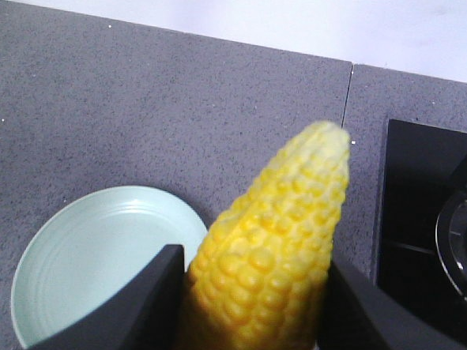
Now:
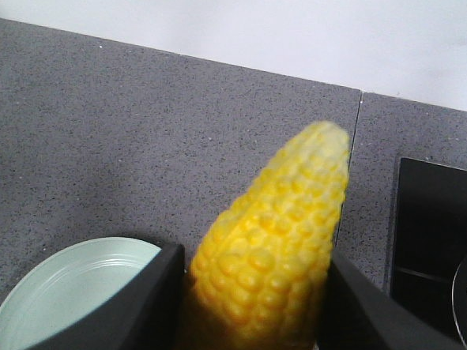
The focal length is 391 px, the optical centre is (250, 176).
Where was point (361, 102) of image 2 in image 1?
[352, 72]
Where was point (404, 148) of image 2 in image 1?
[392, 112]
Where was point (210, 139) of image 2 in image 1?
[214, 106]
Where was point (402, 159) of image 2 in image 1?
[390, 121]
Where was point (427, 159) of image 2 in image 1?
[413, 121]
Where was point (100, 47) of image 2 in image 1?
[109, 26]
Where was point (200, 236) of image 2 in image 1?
[207, 188]
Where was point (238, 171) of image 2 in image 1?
[240, 132]
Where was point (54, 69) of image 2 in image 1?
[67, 46]
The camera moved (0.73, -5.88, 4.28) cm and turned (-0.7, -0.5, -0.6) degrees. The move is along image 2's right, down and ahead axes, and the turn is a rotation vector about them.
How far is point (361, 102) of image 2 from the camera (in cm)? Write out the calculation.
Same point in image 1: (352, 72)
Lens distortion: small
With the camera's turn undone = (352, 72) rotated by (0.7, 0.5, 0.6) degrees = (357, 68)
Parallax in y = 68 - 102 = -34 px
Pixels from centre = 68 - 176 = -108 px
Depth = (focal length * move down - pixels from centre * move ahead) / parallax = (391 * (-5.88) - (-108) * 4.28) / (-34) = (-2299.08 - (-462.24)) / (-34) = -1836.84 / (-34) = 54.0 cm
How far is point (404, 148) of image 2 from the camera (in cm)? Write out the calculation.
Same point in image 1: (392, 112)
Lens distortion: small
With the camera's turn undone = (392, 112) rotated by (0.7, 0.5, 0.6) degrees = (397, 108)
Parallax in y = 108 - 148 = -40 px
Pixels from centre = 108 - 176 = -68 px
Depth = (focal length * move down - pixels from centre * move ahead) / parallax = (391 * (-5.88) - (-68) * 4.28) / (-40) = (-2299.08 - (-291.04)) / (-40) = -2008.04 / (-40) = 50.2 cm
